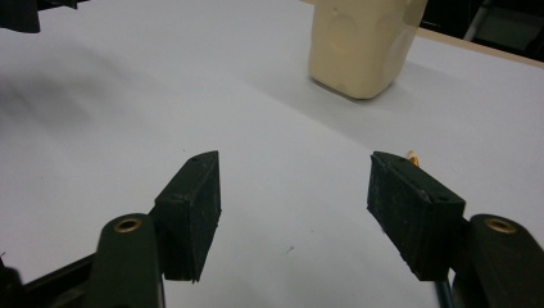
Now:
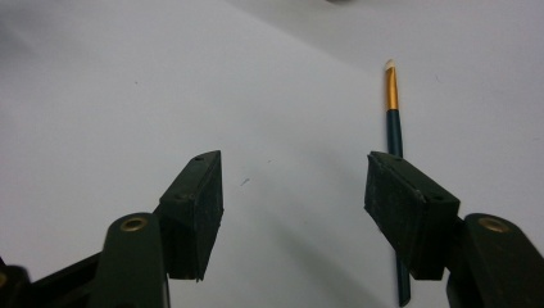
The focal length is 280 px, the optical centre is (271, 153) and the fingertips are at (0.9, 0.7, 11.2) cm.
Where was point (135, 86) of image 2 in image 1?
[182, 153]
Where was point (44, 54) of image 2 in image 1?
[99, 119]
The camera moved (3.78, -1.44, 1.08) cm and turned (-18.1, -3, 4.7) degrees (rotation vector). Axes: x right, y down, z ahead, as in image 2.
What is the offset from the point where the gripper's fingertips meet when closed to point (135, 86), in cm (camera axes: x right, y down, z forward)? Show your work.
Same point in image 1: (182, 153)
Lens distortion: small
Corrected for the turn = (182, 153) rotated by (18.1, 3, -4.7) degrees = (191, 69)
Disparity in x = 191 - 135 = 56 px
Pixels from centre = 191 - 271 = -80 px
Depth = (focal length * move right - pixels from centre * move ahead) / disparity = (280 * 3.78 - (-80) * 1.08) / 56 = (1058.4 - (-86.4)) / 56 = 1144.8 / 56 = 20.4 cm
Right of the camera = (x - centre x) * depth / focal length = (135 - 271) * 20.4 / 280 = -9.9 cm
Down from the camera = (y - centre y) * depth / focal length = (86 - 153) * 20.4 / 280 = -4.9 cm
From the fingertips = (right, down, depth) - fingertips = (-9.9, -4.9, 20.4) - (0.9, 0.7, 11.2) = (-10.8, -5.6, 9.2) cm
Is that point where the fingertips would close? no
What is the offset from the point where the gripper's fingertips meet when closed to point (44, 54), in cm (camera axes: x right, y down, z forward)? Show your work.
Same point in image 1: (99, 119)
Lens distortion: small
Corrected for the turn = (99, 119) rotated by (18.1, 3, -4.7) degrees = (99, 40)
Disparity in x = 99 - 44 = 55 px
Pixels from centre = 99 - 271 = -172 px
Depth = (focal length * move right - pixels from centre * move ahead) / disparity = (280 * 3.78 - (-172) * 1.08) / 55 = (1058.4 - (-185.76)) / 55 = 1244.16 / 55 = 22.6 cm
Right of the camera ≈ -18.5 cm
Down from the camera ≈ -8.1 cm
From the fingertips = (right, down, depth) - fingertips = (-18.5, -8.1, 22.6) - (0.9, 0.7, 11.2) = (-19.4, -8.8, 11.4) cm
Is that point where the fingertips would close? no
